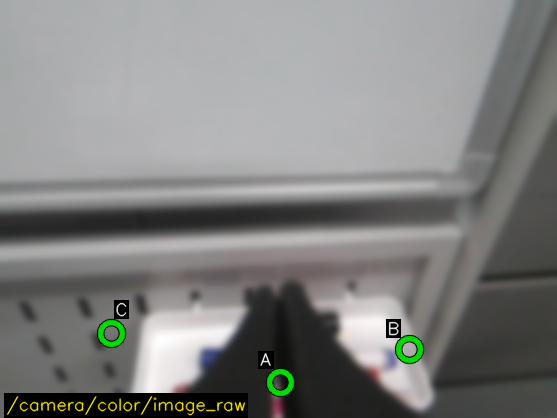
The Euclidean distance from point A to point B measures 23.6 cm.
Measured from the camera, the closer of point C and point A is point A.
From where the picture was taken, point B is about 30.6 cm away.
